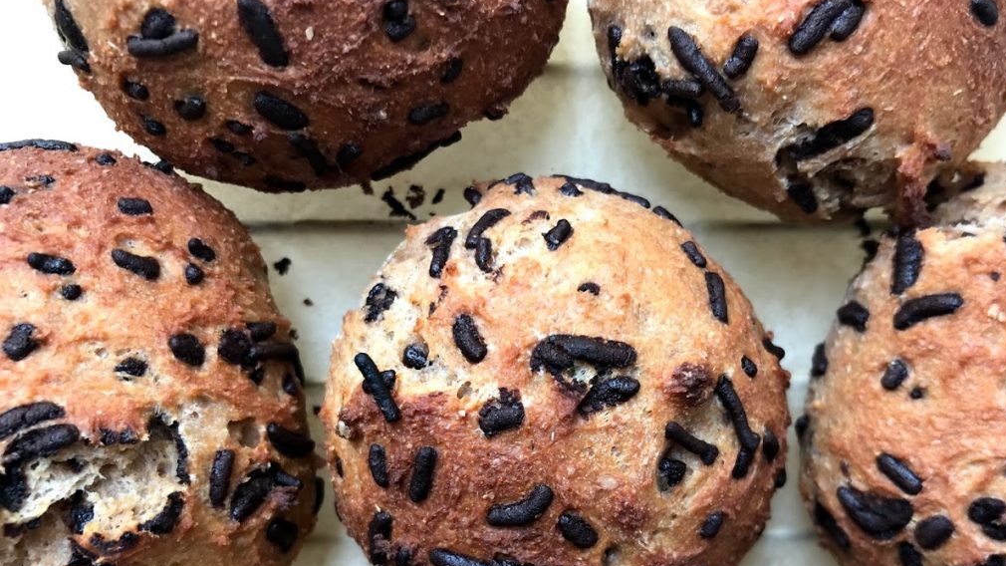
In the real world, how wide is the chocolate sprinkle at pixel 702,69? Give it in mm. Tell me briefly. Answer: It's about 3 millimeters across.
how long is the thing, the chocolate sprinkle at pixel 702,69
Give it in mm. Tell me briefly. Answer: Best guess, 14 millimeters.
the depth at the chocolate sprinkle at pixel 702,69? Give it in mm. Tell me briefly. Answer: Maybe 185 millimeters.
